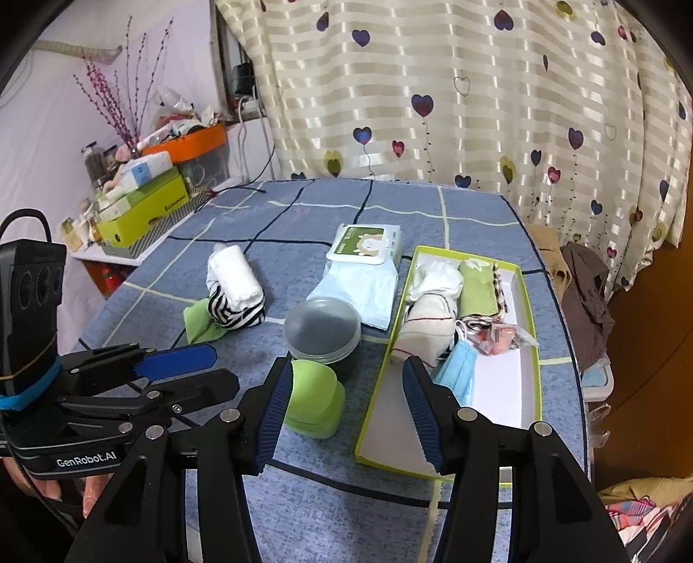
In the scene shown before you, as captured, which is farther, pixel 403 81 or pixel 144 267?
pixel 403 81

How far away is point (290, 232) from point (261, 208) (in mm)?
152

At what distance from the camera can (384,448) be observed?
0.200 meters

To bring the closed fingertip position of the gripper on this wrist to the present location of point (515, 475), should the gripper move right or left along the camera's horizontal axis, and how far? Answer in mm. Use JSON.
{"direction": "right", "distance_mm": 52}

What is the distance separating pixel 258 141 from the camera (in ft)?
2.425

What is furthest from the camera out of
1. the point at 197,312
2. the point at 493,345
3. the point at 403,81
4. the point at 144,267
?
the point at 403,81

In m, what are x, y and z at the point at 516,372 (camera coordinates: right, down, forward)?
(0.186, 0.085, 0.238)

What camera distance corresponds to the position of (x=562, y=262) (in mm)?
461

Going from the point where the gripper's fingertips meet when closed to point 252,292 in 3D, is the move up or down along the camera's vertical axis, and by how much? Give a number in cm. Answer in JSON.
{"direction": "up", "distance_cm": 3.8}

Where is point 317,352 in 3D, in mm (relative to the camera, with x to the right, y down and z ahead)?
(-24, 48, 216)

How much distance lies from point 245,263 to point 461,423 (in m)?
0.313

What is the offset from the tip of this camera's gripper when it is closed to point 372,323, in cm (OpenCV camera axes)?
(2.5, -0.7, 13.6)

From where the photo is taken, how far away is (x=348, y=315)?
0.794 feet

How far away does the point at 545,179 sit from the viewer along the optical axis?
1.785 ft

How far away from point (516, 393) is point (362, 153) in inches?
24.42

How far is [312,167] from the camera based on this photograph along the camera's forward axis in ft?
2.259

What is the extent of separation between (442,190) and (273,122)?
0.467 m

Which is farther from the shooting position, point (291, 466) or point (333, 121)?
point (333, 121)

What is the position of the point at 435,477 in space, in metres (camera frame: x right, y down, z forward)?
(0.070, 0.143, 0.164)

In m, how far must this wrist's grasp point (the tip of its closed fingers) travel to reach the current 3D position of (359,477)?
0.129

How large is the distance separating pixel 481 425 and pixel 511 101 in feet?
2.393

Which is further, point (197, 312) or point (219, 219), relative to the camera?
point (219, 219)

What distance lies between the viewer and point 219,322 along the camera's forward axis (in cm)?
29.4

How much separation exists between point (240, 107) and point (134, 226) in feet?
1.651

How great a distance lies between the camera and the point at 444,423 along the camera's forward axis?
0.073m

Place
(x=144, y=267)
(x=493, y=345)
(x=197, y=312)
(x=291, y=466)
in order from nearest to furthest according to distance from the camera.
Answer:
(x=291, y=466), (x=493, y=345), (x=197, y=312), (x=144, y=267)

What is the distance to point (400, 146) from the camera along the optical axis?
629mm
